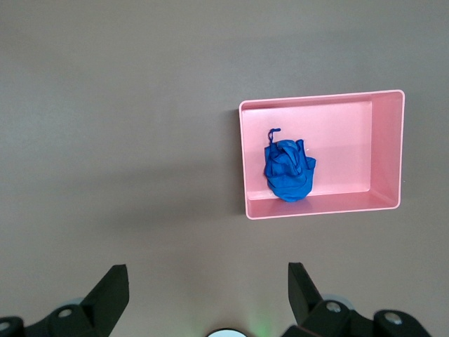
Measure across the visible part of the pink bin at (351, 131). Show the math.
Real span ~ 33.0 cm
Edge pixels: (243, 160), (401, 149)
Span in pixels = sqrt((401 - 243)**2 + (160 - 149)**2) = 158 px
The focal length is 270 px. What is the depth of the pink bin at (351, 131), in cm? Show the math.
Depth = focal length * real span / span in pixels = 270 * 33.0 / 158 = 56.4 cm
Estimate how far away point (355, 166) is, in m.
0.640
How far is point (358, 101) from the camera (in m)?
0.607
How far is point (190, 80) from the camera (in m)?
0.602
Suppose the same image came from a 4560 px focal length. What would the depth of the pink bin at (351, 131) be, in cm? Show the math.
Depth = focal length * real span / span in pixels = 4560 * 33.0 / 158 = 952.4 cm
